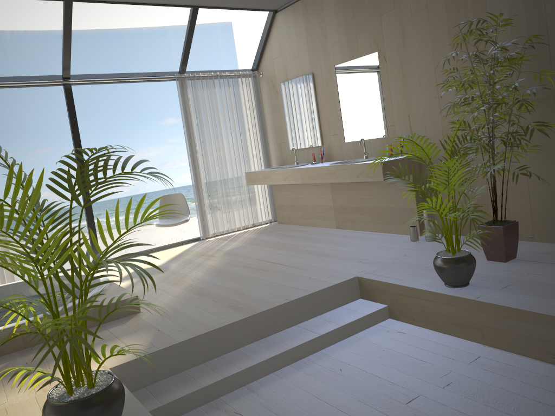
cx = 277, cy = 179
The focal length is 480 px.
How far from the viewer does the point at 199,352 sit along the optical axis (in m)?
2.84

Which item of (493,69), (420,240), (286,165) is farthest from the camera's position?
(286,165)

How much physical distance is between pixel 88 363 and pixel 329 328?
1.69m

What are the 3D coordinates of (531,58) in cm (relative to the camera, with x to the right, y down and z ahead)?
(192, -91, 362)

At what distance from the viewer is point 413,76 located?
4.53 meters

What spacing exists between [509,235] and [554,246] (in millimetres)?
529

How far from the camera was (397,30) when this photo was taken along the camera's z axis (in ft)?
15.1

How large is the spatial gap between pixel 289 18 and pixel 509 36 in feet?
9.36

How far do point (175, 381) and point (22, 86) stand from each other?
3790mm

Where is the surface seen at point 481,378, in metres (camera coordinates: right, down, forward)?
(1.03, 1.01, 2.42)

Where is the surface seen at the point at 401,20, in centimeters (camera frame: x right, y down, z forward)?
(117, -150, 454)

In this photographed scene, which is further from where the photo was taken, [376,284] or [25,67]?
[25,67]

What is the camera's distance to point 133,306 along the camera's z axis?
344 cm

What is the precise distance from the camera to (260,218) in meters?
6.51

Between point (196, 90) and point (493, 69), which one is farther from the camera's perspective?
point (196, 90)

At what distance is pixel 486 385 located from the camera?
235cm

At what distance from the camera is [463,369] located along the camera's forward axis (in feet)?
8.34

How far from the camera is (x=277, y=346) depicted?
2.94 m

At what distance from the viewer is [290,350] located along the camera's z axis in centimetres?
288

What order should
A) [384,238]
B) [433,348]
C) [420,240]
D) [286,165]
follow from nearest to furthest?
[433,348] < [420,240] < [384,238] < [286,165]

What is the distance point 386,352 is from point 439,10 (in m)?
2.95

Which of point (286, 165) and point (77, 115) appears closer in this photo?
point (286, 165)

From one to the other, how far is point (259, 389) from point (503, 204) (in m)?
2.58
